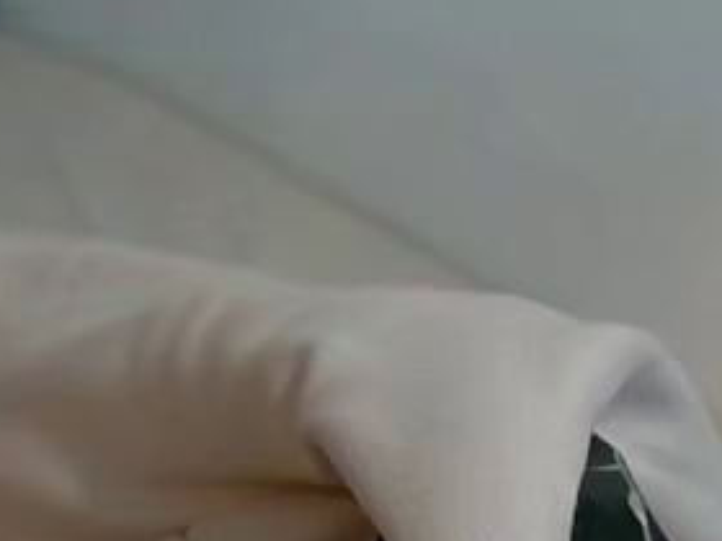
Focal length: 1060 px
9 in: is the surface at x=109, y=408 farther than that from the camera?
no
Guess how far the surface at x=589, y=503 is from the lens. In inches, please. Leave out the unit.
3.4
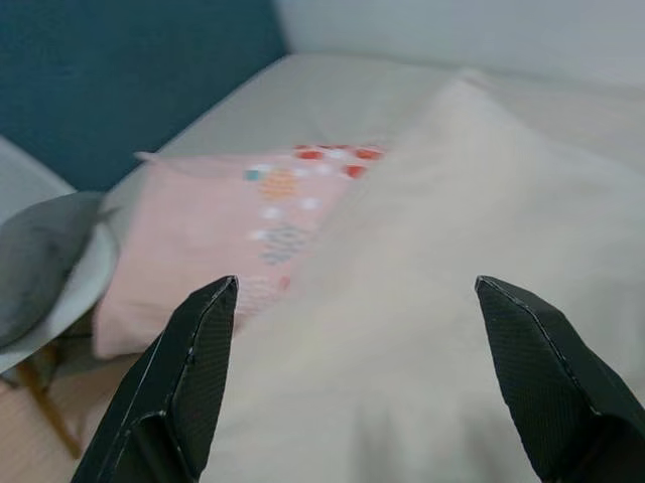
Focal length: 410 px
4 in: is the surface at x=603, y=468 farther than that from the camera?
no
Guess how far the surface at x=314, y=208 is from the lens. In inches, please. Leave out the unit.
21.5
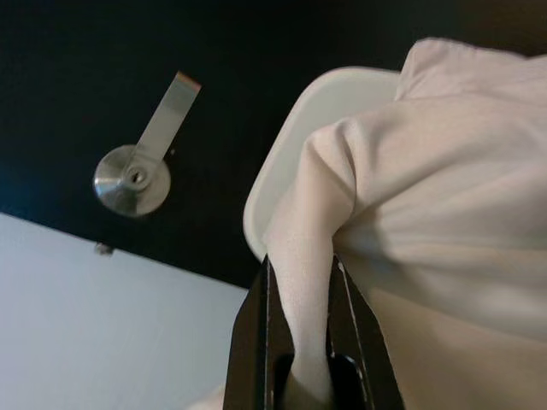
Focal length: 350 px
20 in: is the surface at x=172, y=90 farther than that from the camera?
no
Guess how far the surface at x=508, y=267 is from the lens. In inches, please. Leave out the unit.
3.8
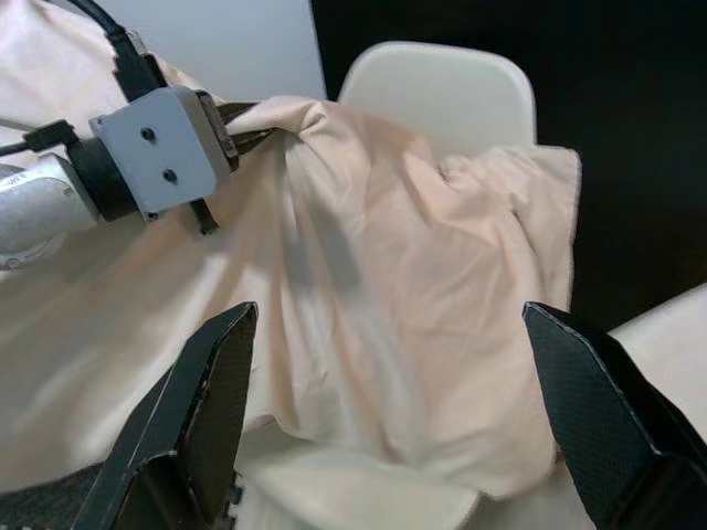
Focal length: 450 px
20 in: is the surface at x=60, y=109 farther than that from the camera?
no
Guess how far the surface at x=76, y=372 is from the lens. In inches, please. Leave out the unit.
12.2
